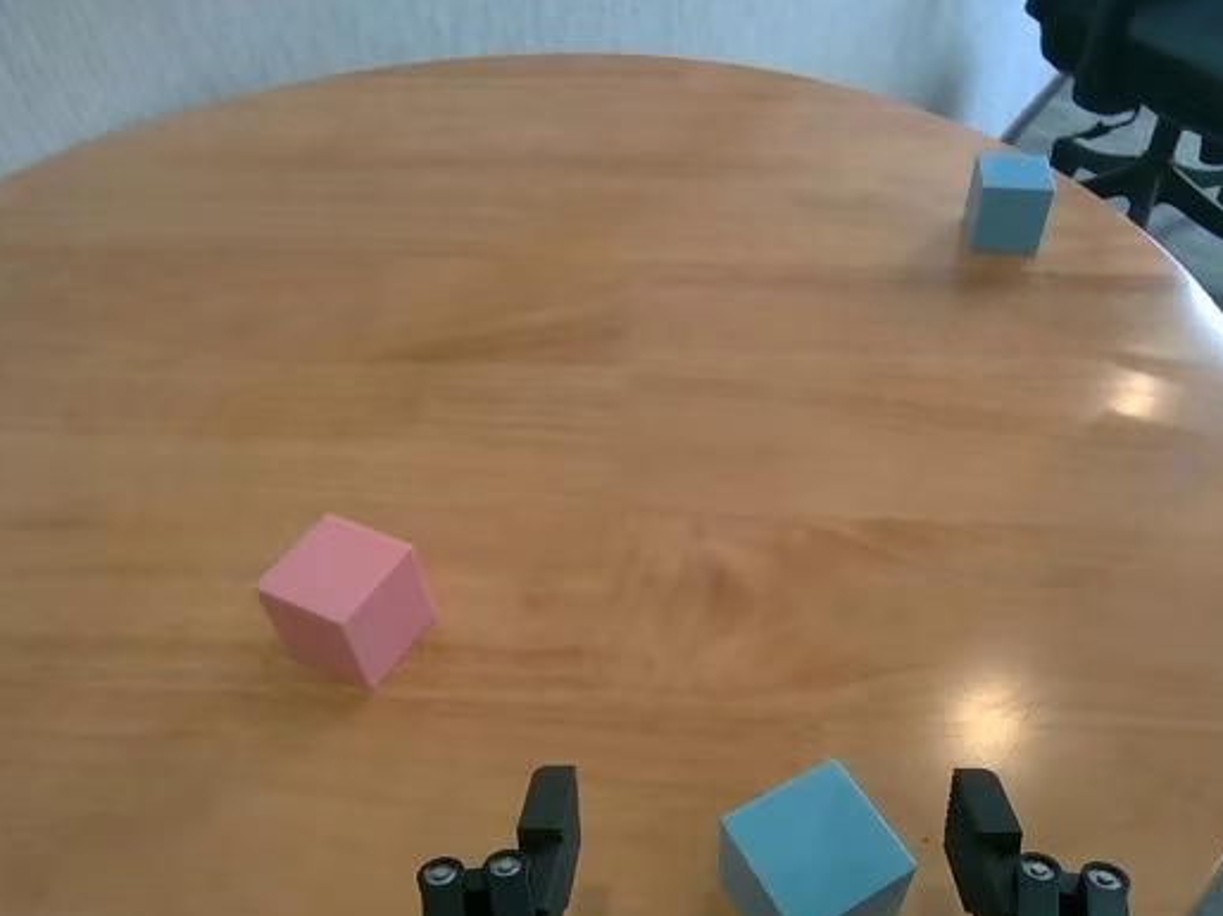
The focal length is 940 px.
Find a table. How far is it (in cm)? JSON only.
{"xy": [672, 336], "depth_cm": 36.7}
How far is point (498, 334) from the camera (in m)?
0.369
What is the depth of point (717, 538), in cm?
29.4
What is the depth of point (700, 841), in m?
0.226
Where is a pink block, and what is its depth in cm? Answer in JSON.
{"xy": [348, 598], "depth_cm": 23.8}
